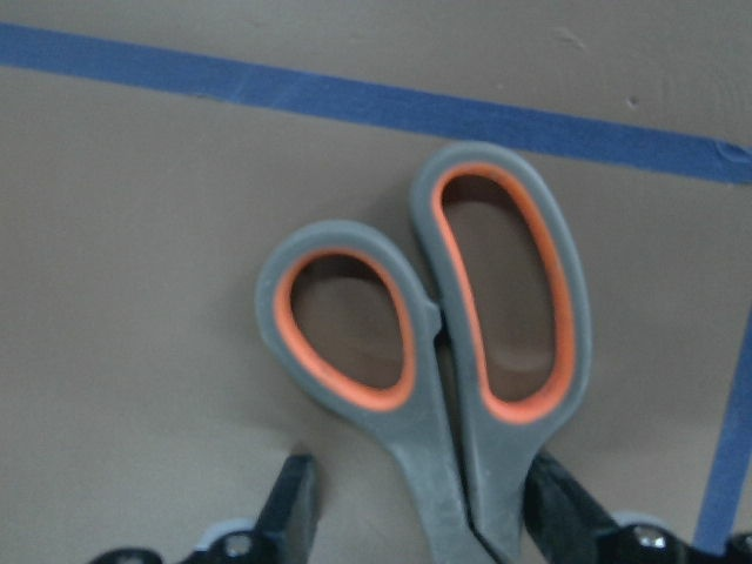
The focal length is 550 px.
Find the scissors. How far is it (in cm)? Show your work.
Position in the image: (471, 517)
Edge pixels: (363, 428), (579, 262)
Apparent size = sqrt((579 - 363)^2 + (428 - 262)^2) = 272 px
Actual size: about 7.0 cm
Distance = focal length * actual size / apparent size = 550 * 7.0 / 272 = 14.2 cm
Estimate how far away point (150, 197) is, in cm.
13.8
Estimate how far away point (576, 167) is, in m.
0.136
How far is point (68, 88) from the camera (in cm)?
13.5
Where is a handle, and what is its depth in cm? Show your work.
Position in the image: (505, 431)
Edge pixels: (455, 357), (588, 331)
Apparent size = sqrt((588 - 455)^2 + (357 - 331)^2) = 136 px
Actual size: about 3.5 cm
Distance = focal length * actual size / apparent size = 550 * 3.5 / 136 = 14.2 cm
